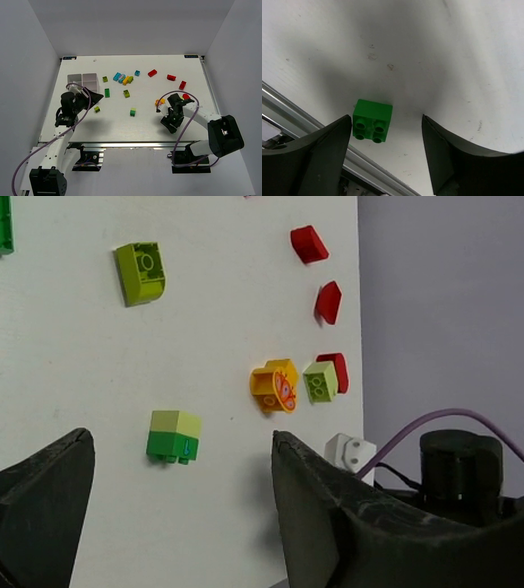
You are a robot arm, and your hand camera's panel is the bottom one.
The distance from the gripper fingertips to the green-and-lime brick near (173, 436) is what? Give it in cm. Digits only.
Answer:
22.5
